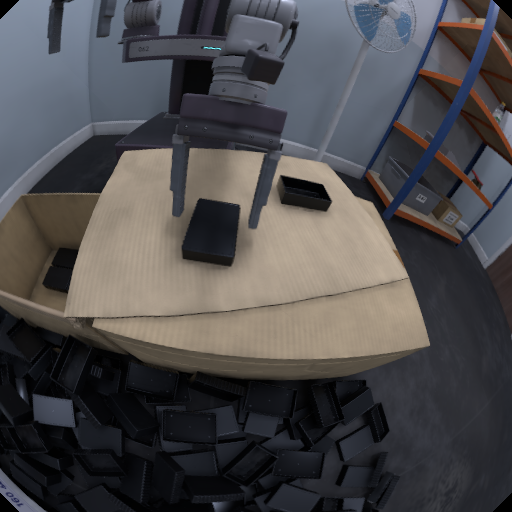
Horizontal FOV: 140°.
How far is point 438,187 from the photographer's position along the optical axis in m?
1.28

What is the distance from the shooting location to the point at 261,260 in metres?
0.29

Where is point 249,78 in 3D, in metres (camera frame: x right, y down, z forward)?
(-0.005, -0.130, 0.115)

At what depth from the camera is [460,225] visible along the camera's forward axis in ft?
5.08

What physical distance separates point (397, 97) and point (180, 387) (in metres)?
1.71

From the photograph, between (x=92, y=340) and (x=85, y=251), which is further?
(x=92, y=340)

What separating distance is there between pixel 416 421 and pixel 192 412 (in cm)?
70.8

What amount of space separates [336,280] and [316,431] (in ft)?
1.18

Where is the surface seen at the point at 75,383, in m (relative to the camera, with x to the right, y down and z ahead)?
(-0.333, 0.235, 0.233)

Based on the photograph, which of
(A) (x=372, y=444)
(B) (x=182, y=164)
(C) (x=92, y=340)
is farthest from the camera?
(A) (x=372, y=444)

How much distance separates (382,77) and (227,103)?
1.31 metres

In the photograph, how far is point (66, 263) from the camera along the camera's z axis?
0.45 metres

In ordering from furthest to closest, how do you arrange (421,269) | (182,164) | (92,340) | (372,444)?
(421,269) → (372,444) → (92,340) → (182,164)

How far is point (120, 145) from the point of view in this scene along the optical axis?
0.51 m

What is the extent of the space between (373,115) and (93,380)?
171.2cm

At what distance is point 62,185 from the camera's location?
66.8 centimetres

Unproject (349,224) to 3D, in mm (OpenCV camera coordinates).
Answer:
(194, -65, 404)

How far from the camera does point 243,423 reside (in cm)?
36.7

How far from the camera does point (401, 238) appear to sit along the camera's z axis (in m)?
0.99

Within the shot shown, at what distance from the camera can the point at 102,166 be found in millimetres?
805

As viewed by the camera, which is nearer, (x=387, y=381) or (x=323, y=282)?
(x=323, y=282)

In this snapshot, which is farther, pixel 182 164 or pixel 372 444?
pixel 372 444

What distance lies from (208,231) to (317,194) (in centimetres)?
28.0
